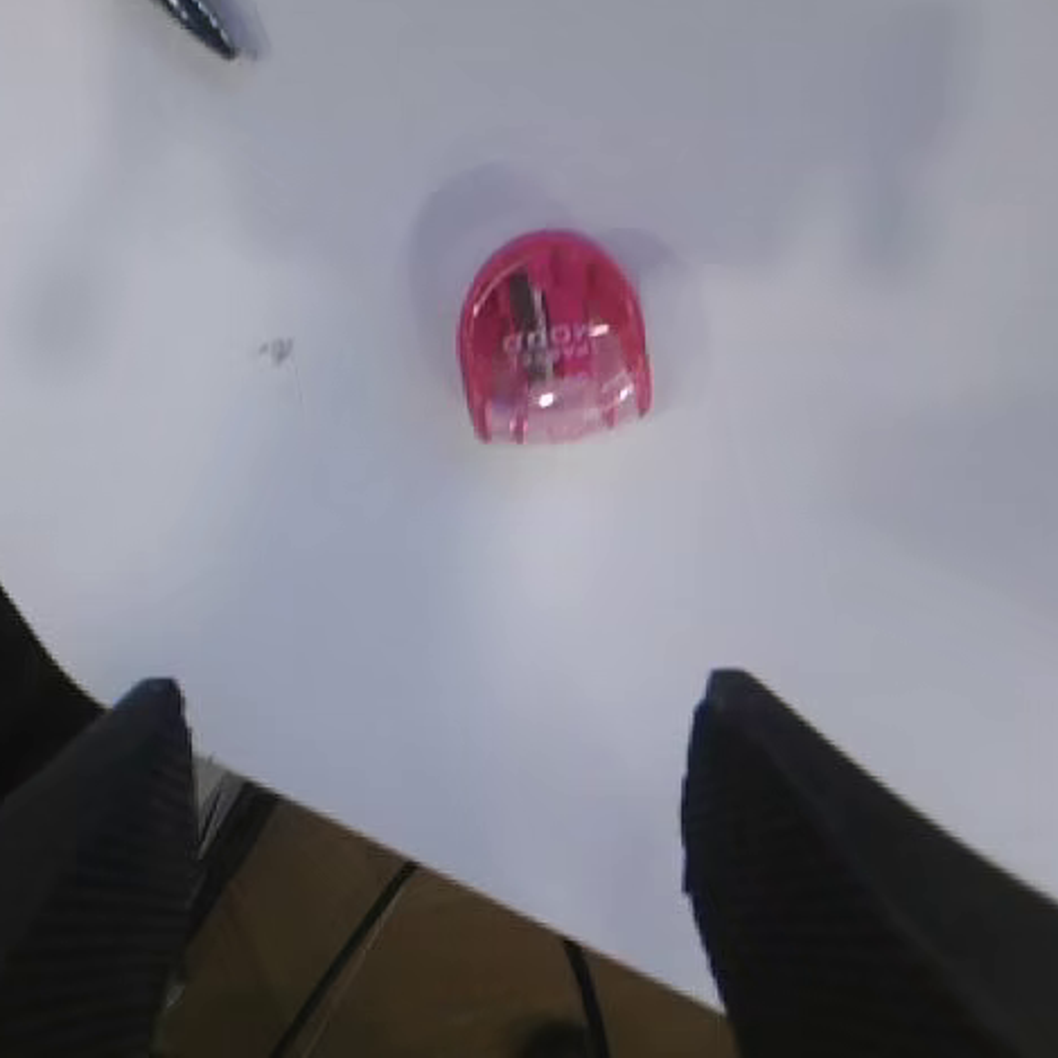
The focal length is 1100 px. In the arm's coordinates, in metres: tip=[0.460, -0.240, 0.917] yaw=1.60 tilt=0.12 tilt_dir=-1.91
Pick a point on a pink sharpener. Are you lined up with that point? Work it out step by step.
Pink sharpener: at (551, 339)
Going straight down, the gripper lands at: (482, 405)
Gap right in the image: about 0.012 m
Gap up in the image: about 0.014 m
Image right, in the arm's axes = (cos(yaw), sin(yaw)) = (cos(1.60), sin(1.60)) = (-0.029, 1.000)
Image up, in the arm's axes = (-sin(yaw), cos(yaw)) = (-1.000, -0.029)
Move = gap right * image right + gap up * image up = 0.012 * (-0.029, 1.000) + 0.014 * (-1.000, -0.029) = (-0.014, 0.012) m
Target = tip + move = (0.460, -0.240) + (-0.014, 0.012) = (0.446, -0.228) m
Length of the move = sqrt((-0.014)^2 + 0.012^2) = 0.018 m
Lined up (within 0.02 m)? 0.018 < 0.02, so yes
